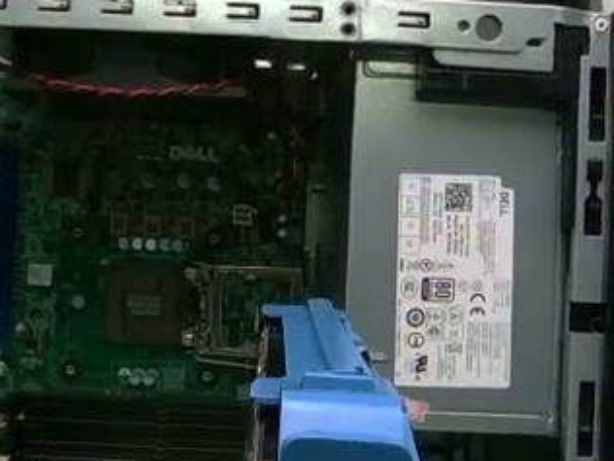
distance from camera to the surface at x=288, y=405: 0.113m
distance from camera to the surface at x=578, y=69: 0.277m
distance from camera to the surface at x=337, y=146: 0.337m
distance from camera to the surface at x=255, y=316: 0.421m
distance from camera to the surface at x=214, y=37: 0.266m
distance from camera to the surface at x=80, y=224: 0.415m
